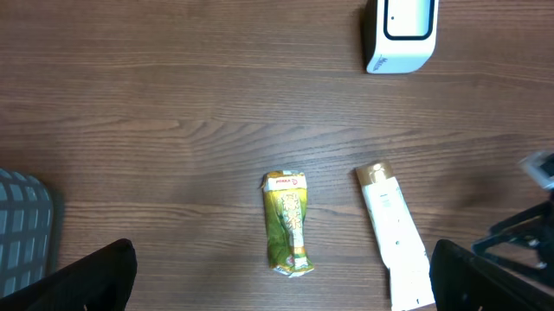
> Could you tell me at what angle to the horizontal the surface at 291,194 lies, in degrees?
15°
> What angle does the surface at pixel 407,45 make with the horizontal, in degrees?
20°
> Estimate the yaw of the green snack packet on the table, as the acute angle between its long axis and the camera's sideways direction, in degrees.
88°
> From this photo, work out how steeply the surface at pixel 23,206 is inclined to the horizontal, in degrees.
77°
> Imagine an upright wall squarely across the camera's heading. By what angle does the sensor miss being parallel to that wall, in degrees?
81°
